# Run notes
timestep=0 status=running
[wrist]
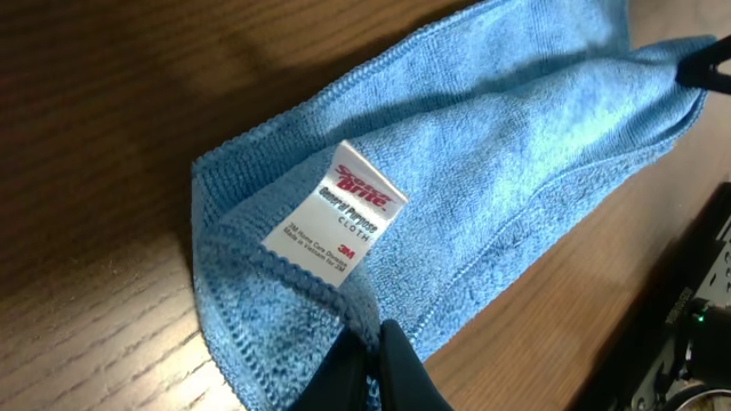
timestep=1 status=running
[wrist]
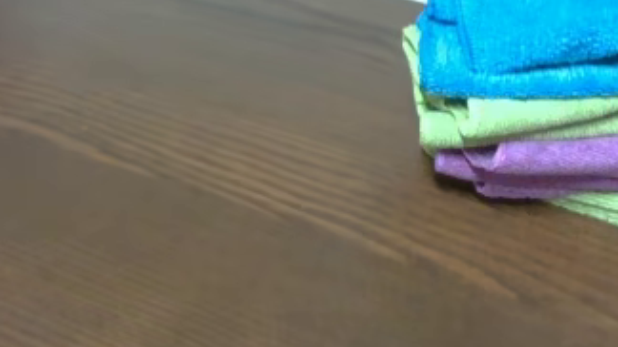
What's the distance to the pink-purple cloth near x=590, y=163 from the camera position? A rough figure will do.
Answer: 32 cm
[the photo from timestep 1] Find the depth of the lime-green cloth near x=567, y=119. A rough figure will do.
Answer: 31 cm
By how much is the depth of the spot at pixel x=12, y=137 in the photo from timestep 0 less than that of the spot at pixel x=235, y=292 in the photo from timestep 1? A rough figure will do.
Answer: 22 cm
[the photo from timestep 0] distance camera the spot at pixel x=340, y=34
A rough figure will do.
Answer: 14 cm
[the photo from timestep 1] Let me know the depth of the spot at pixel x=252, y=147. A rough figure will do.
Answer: 42 cm
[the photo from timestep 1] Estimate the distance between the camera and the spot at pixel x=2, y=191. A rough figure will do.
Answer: 38 cm
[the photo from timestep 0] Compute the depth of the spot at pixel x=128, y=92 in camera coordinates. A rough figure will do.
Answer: 11 cm
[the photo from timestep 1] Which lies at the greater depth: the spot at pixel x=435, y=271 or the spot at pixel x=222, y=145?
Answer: The spot at pixel x=222, y=145
